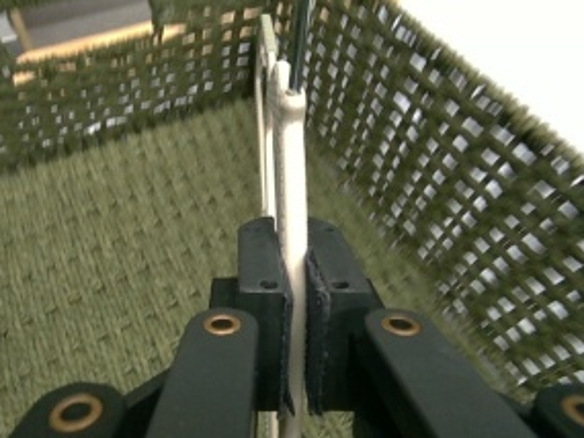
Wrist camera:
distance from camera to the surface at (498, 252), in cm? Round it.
21cm
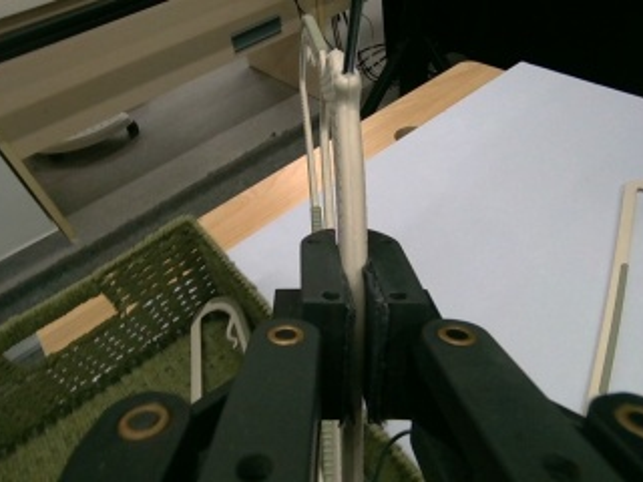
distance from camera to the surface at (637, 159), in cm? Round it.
53cm
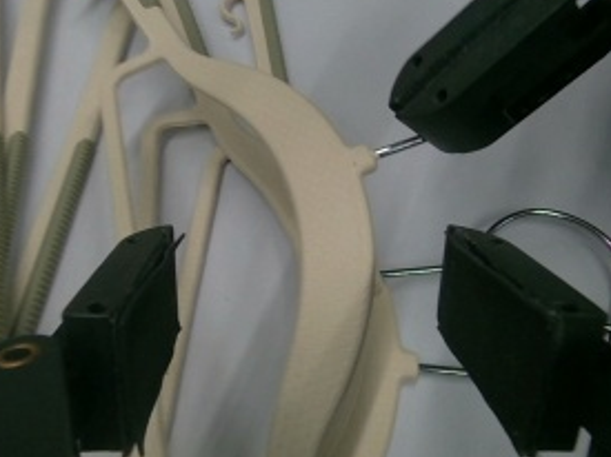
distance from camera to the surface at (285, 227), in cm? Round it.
16cm
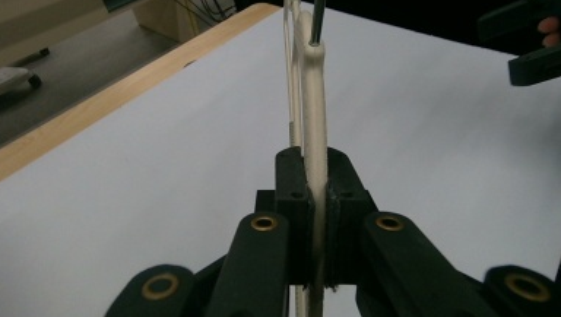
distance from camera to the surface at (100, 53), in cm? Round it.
178cm
